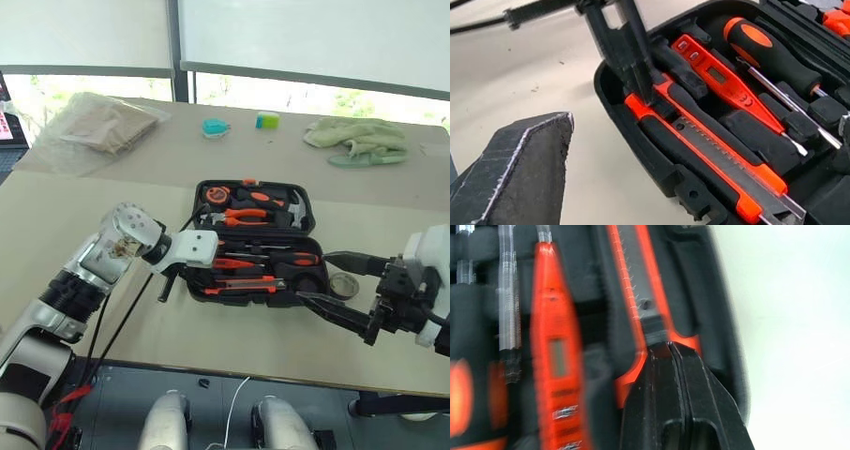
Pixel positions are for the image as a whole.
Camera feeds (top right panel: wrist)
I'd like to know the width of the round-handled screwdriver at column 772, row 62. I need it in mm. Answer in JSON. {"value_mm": 22}
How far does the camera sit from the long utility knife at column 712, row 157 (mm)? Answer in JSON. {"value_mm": 252}
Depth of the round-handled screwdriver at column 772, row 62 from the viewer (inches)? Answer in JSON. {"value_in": 12}
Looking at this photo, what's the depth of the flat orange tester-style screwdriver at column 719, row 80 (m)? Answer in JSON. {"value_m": 0.29}
